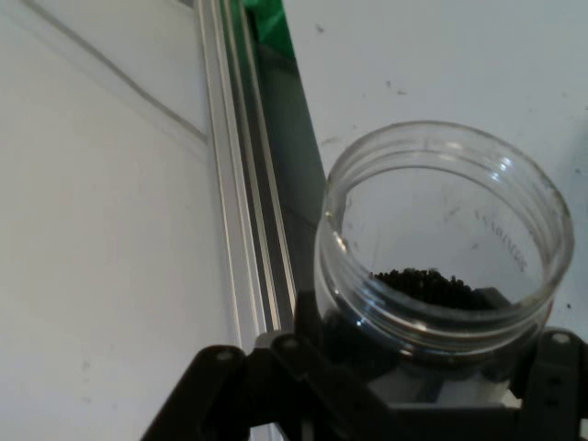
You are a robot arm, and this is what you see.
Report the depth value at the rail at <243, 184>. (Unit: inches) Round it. 24
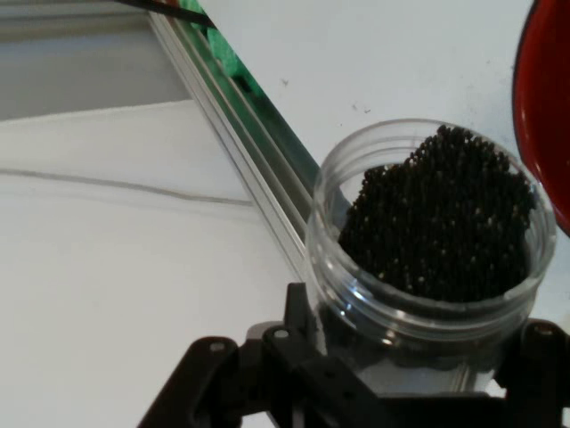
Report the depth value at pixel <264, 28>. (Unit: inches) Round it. 24
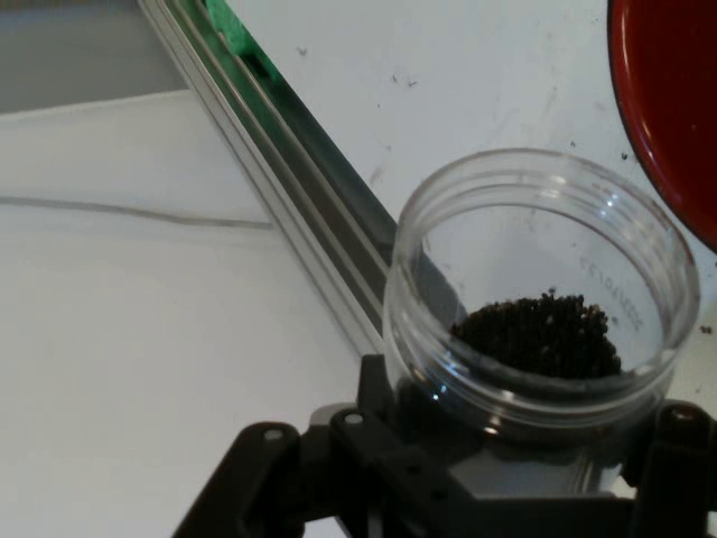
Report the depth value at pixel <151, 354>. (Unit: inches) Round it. 24
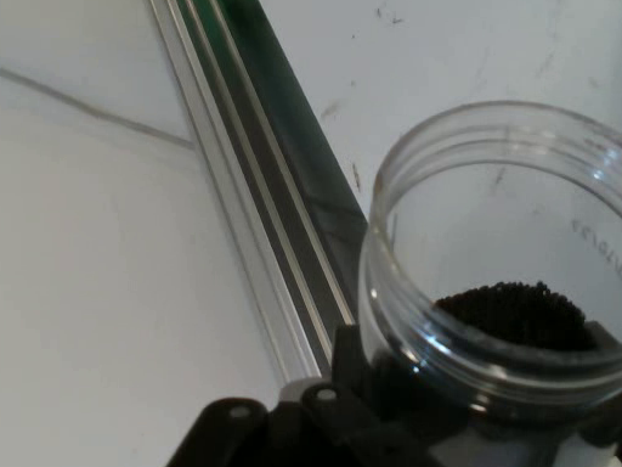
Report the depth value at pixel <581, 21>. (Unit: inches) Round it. 13
